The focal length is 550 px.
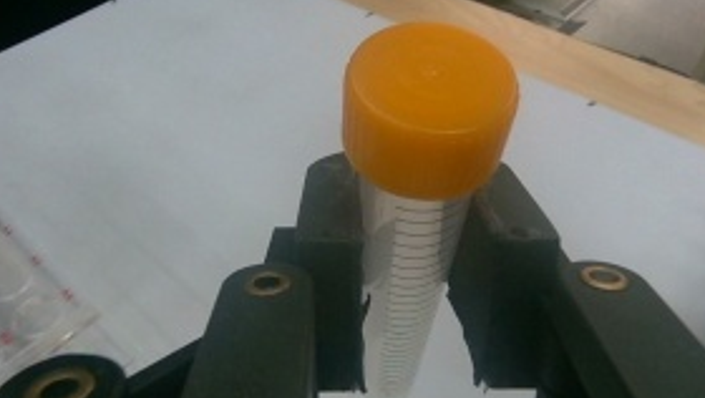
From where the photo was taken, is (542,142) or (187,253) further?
(542,142)

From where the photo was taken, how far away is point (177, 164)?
0.35m

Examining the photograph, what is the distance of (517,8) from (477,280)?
1881 millimetres

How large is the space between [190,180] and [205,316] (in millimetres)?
100

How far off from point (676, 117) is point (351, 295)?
1.318 ft

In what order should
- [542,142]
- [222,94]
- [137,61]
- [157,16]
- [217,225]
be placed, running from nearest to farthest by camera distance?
[217,225], [542,142], [222,94], [137,61], [157,16]

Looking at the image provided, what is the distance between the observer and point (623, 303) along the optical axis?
6.8 cm

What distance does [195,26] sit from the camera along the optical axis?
0.47 m

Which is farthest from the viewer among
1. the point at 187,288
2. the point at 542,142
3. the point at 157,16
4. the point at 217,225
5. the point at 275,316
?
the point at 157,16

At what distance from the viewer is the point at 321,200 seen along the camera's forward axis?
0.284ft

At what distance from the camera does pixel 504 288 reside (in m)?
0.08

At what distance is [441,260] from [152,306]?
0.765ft

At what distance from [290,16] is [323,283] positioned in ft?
1.41

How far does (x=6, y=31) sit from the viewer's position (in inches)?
32.16

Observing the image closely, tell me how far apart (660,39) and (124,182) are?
1.77 meters

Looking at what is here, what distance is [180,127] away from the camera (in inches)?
14.90

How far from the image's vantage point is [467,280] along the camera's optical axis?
0.286 feet

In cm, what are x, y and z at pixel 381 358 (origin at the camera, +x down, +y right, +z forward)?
(3.4, 0.6, 11.6)

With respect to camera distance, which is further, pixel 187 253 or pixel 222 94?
pixel 222 94

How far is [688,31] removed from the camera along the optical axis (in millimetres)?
1680

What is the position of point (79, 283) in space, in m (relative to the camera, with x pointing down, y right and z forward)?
(0.045, -0.147, 0.296)

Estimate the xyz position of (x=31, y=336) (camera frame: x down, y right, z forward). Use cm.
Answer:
(4.9, -11.5, 19.7)

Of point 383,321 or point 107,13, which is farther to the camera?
point 107,13
